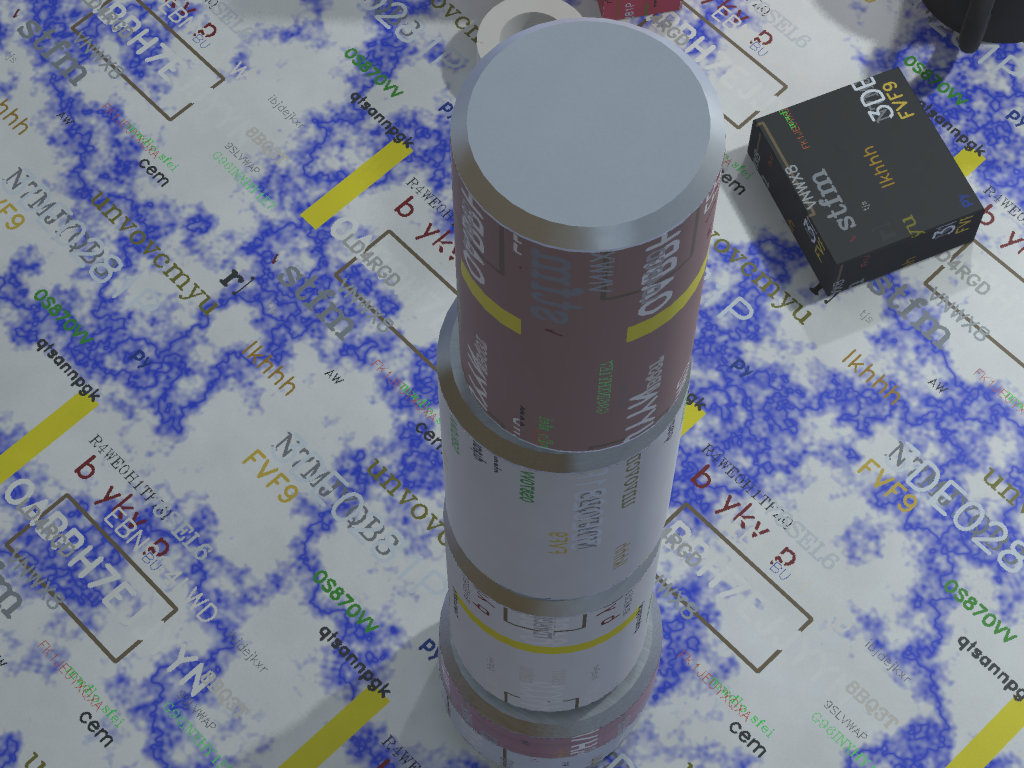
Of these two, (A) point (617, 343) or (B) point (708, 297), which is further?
(B) point (708, 297)

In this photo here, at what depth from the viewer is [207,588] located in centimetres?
90.2

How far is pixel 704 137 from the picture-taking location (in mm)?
513

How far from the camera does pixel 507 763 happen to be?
2.813 feet

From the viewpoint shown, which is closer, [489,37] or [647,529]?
[647,529]

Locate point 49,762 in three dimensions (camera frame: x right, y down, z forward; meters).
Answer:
(-0.185, 0.152, 0.869)

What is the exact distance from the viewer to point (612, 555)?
26.75 inches

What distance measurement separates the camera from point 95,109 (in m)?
1.01

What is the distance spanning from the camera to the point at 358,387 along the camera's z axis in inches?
37.13

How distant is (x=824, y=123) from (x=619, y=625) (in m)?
0.32

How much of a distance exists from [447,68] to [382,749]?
0.33 m

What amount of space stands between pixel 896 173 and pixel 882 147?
0.047 feet

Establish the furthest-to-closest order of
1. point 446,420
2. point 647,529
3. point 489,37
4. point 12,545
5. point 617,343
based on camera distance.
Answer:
point 489,37
point 12,545
point 647,529
point 446,420
point 617,343

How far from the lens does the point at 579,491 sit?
0.62 metres

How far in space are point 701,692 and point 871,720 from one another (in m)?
0.07

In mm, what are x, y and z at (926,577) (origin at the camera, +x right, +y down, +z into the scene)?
(173, 81, 905)

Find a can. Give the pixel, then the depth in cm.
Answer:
[582,228], 50.3 cm

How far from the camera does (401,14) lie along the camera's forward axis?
1.03m
